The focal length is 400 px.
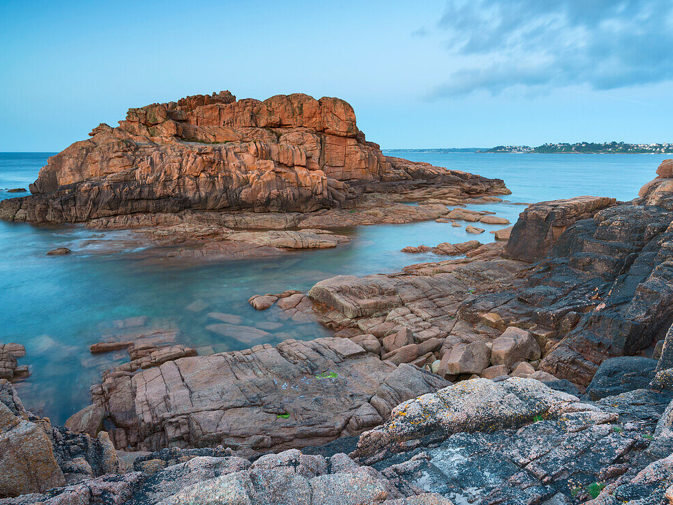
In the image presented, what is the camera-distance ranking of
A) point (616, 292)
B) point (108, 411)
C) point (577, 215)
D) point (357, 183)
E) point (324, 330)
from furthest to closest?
point (357, 183) > point (577, 215) > point (324, 330) > point (616, 292) > point (108, 411)

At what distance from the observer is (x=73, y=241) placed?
29.3 meters

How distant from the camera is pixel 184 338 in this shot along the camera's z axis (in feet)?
47.9

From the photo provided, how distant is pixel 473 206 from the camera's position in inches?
1867

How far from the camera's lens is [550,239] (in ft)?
65.1

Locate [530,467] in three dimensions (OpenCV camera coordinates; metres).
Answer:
(2.15, 2.38, 4.47)

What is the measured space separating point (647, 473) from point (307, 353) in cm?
917

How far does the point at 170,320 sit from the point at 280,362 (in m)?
6.95

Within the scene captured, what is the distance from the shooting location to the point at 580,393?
778 centimetres

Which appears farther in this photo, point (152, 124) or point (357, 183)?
point (357, 183)

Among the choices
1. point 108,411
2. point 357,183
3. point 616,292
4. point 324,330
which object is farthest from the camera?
point 357,183

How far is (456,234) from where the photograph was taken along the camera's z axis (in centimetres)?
3423

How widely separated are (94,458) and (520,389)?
6.07 meters

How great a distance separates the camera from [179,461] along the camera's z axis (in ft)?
18.0

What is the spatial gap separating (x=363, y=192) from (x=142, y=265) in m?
30.9

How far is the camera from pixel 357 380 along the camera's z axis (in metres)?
10.8

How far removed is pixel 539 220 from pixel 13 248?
33.6 meters

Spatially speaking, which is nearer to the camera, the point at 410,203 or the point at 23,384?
the point at 23,384

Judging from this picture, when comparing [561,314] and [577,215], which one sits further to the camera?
[577,215]

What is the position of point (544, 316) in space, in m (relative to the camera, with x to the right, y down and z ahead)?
(6.60, 2.04, 12.82)

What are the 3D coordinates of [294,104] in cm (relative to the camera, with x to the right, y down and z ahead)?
(-481, -1691, 4630)

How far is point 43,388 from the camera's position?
11.6 metres

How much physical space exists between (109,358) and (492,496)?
12845mm
